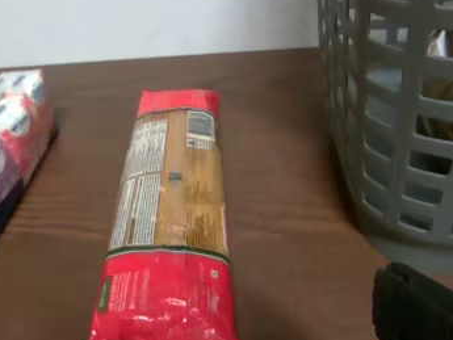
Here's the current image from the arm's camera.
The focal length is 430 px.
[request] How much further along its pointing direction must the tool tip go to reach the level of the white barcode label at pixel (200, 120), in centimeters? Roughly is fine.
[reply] 31 centimeters.
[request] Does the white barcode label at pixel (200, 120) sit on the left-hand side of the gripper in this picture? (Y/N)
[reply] N.
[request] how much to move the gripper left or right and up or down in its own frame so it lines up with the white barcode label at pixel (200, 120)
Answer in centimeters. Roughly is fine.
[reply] Right 4 centimeters and down 10 centimeters.
